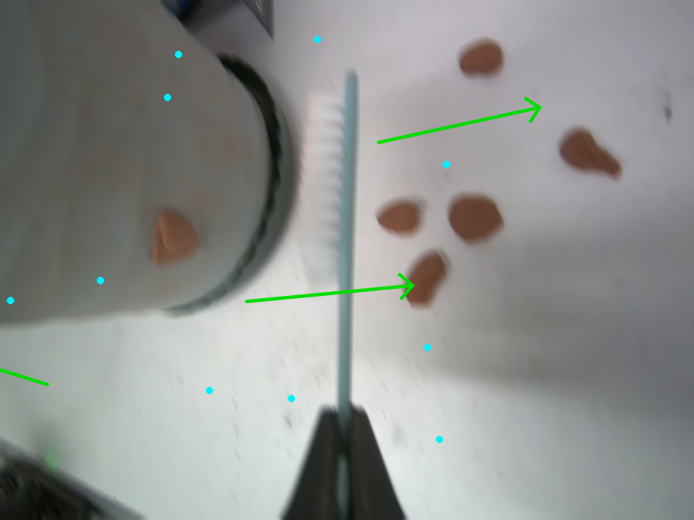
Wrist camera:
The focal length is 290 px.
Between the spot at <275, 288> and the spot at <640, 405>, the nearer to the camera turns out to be the spot at <640, 405>.
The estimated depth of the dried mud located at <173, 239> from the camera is 16 centimetres.
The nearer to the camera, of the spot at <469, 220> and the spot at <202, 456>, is the spot at <469, 220>.
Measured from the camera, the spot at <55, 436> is 33 centimetres away.
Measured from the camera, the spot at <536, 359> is 16 centimetres away.
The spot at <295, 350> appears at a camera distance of 21 centimetres.
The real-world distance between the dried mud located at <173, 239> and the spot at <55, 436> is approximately 36 centimetres.
